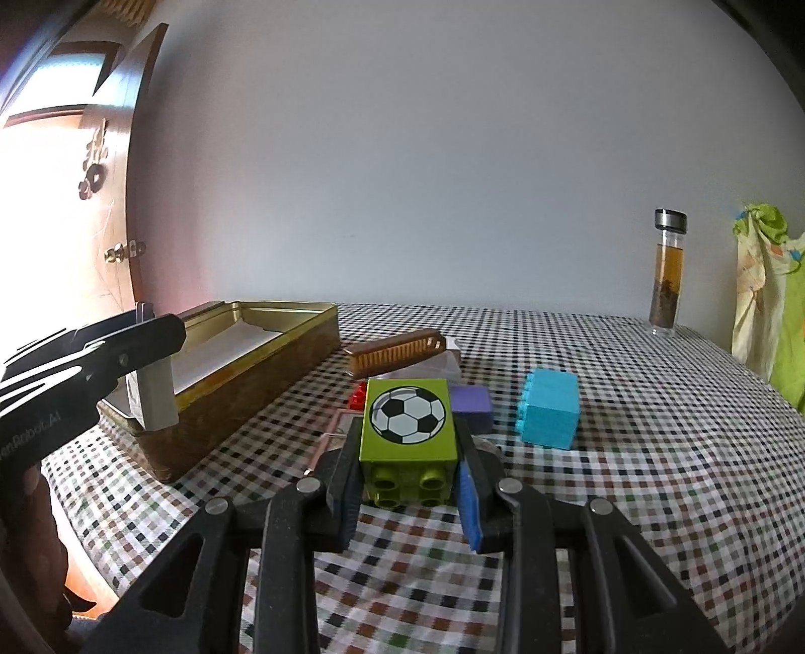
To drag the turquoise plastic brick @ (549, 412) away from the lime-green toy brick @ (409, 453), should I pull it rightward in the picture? Yes
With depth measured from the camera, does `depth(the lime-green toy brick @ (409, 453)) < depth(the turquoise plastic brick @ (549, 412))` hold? Yes
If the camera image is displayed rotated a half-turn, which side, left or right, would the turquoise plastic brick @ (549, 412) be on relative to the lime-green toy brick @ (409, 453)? Left
